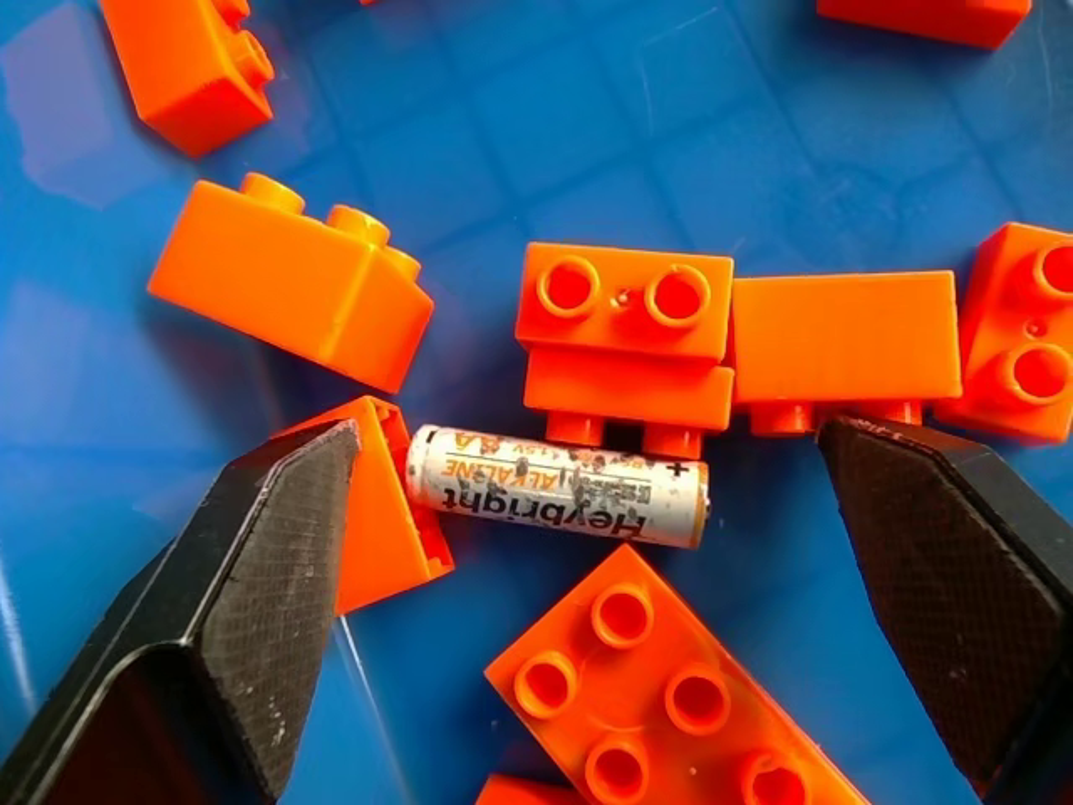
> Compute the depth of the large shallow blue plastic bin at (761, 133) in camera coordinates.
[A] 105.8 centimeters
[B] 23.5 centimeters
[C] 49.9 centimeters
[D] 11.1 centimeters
D
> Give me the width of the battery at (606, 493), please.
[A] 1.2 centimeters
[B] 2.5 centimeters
A
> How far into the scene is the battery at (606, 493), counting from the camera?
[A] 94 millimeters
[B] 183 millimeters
A
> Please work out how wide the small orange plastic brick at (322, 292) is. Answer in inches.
0.7 inches.
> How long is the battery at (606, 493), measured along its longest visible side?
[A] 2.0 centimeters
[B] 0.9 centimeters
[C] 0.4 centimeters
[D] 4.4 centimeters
D
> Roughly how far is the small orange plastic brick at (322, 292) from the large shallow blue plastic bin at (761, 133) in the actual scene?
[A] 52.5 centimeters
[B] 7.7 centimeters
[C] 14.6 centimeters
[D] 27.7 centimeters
B
